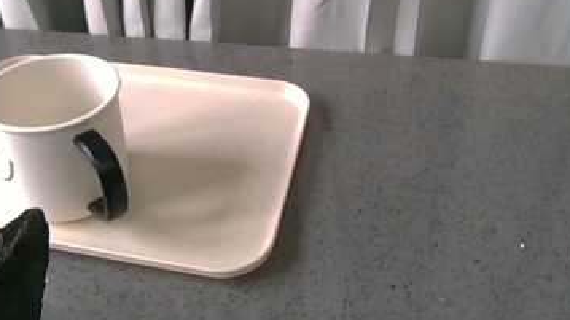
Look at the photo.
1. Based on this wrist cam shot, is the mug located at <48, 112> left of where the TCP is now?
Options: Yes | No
Yes
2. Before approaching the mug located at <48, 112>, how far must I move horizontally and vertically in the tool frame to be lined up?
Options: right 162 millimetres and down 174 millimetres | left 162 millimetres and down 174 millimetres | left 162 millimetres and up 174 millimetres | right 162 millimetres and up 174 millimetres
left 162 millimetres and down 174 millimetres
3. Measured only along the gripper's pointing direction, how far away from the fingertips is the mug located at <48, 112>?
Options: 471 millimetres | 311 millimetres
311 millimetres
